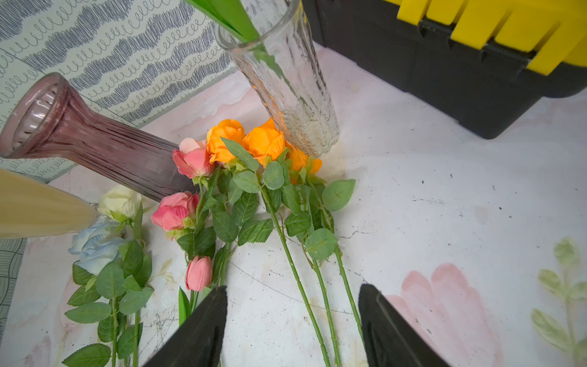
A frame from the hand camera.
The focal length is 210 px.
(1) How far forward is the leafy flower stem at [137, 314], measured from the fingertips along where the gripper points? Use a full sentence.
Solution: In the pointing direction, the distance still to close between the jaws and the leafy flower stem at [137, 314] is 0.154 meters.
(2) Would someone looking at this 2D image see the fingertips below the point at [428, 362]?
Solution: No.
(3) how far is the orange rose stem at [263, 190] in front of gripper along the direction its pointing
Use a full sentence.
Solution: The axial distance from the jaws to the orange rose stem at [263, 190] is 0.200 meters.
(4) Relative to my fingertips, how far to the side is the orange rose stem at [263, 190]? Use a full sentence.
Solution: The lateral move that lines the hand up with the orange rose stem at [263, 190] is 0.042 meters left.
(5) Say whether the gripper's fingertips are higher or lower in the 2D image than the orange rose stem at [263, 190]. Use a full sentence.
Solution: In the 2D image, the gripper's fingertips appear lower than the orange rose stem at [263, 190].
